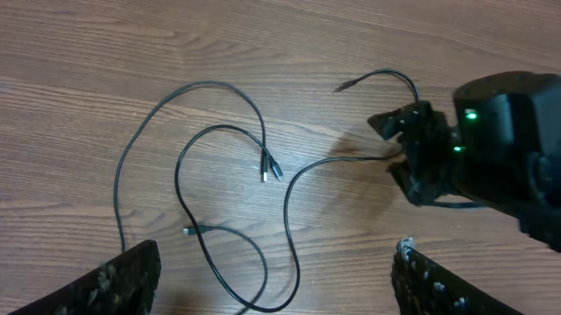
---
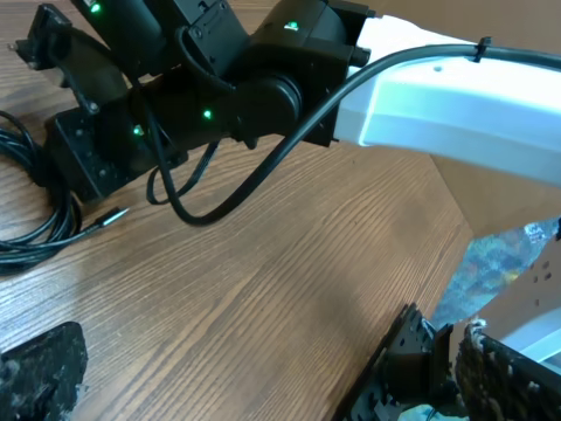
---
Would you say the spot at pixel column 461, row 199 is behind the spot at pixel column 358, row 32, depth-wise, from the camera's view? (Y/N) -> Y
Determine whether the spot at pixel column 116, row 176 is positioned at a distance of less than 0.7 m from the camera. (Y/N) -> Y
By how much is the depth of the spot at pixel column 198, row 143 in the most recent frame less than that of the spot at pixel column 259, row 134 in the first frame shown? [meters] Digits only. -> 0.183
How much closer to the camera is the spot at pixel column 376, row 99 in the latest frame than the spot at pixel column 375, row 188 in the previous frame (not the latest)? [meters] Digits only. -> 0.267
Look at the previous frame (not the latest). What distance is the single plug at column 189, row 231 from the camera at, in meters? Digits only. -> 0.402
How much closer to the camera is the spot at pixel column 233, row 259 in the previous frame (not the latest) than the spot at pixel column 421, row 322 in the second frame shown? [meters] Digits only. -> 0.219
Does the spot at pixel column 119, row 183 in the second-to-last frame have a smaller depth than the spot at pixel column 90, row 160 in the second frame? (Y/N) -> N
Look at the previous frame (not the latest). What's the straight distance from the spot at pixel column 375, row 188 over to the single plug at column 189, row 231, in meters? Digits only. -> 0.298
